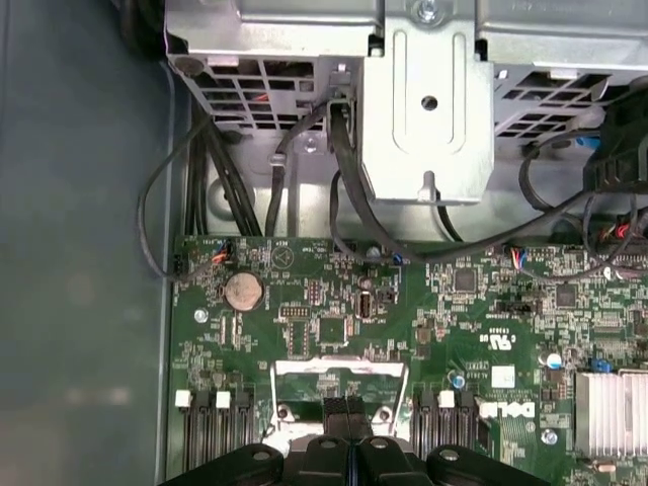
Question: farther from camera: the spot at pixel [205, 63] than the finned heatsink @ [613, 410]?
Answer: No.

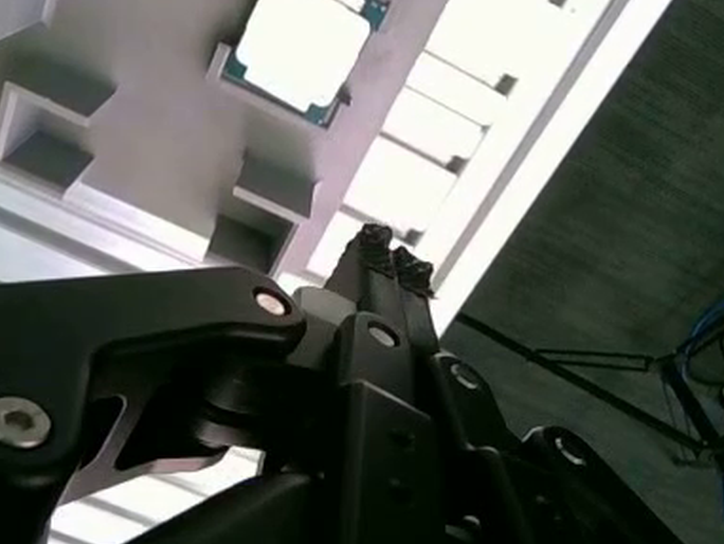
Question: farther from camera: the spot at pixel [601, 325] than the small square silver-topped cpu @ [302, 44]?
Answer: Yes.

